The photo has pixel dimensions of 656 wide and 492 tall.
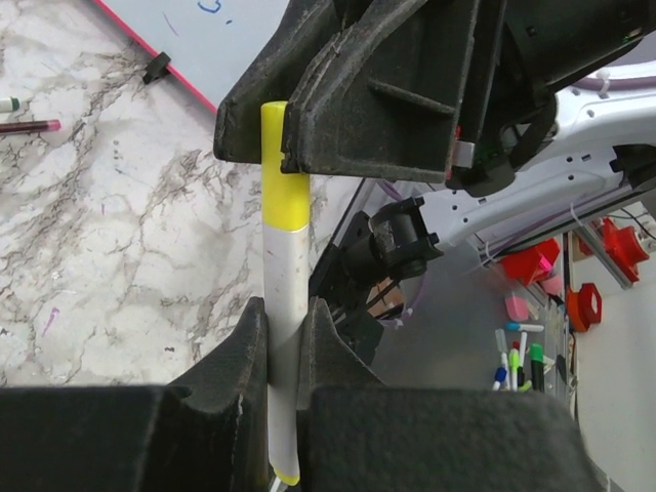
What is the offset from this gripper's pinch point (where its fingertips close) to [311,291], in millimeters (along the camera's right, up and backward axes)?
(-10, -37, -415)

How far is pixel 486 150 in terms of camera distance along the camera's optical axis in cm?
26.8

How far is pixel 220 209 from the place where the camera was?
529 mm

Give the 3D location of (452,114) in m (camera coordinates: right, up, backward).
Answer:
(0.041, 0.043, -0.148)

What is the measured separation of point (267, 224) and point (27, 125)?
41.8cm

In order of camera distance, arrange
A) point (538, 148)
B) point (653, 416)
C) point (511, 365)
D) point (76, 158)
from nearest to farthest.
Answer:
point (538, 148) < point (76, 158) < point (511, 365) < point (653, 416)

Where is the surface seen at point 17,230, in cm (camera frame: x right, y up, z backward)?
(-27.3, 1.4, -37.9)

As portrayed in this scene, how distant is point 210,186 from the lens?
53.1 centimetres

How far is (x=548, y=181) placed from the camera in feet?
1.475

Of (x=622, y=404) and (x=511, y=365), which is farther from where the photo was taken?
(x=622, y=404)

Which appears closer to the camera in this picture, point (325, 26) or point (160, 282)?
point (325, 26)

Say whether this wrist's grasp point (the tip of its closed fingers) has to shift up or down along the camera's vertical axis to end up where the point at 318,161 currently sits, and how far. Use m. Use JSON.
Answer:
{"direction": "up", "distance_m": 0.040}

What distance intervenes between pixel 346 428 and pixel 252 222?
0.529 metres

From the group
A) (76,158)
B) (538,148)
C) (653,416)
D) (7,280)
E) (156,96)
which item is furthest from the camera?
(653,416)

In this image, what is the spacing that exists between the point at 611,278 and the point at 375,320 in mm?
2935

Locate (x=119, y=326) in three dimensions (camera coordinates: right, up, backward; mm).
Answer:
(-193, -74, -402)

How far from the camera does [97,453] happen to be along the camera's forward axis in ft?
0.100

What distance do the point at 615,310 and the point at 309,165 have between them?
323.6cm

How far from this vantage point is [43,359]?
13.92 inches

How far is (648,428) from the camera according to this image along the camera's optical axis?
217.3 centimetres

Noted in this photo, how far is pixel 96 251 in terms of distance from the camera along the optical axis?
416 mm

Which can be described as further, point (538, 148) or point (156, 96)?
point (156, 96)

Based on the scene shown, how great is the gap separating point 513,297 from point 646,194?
0.278 meters

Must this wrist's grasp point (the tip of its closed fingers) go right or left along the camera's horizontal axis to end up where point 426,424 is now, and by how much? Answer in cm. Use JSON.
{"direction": "right", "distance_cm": 2.0}

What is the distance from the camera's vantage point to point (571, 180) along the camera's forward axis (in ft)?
1.449

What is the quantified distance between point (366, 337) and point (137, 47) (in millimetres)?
468

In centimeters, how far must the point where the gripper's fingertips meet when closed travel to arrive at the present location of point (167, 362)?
31.7
